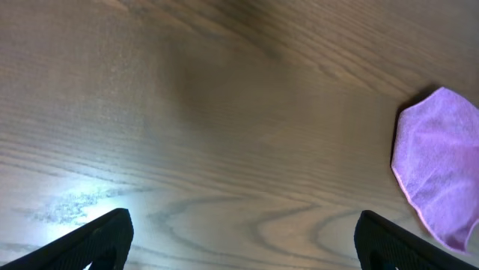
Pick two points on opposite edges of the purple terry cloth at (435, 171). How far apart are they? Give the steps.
Actual size ≈ 25.4 cm
Edges: (435, 91), (435, 238)
Apparent size = 238 − 91 = 147 px
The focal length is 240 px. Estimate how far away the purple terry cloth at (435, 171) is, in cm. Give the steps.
Distance = focal length × actual size / apparent size = 240 × 25.4 / 147 = 41.5 cm
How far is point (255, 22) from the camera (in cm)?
29.8
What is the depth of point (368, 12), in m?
0.356
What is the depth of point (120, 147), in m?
0.255
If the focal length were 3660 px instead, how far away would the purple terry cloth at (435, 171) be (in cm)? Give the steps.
Distance = focal length × actual size / apparent size = 3660 × 25.4 / 147 = 632.4 cm
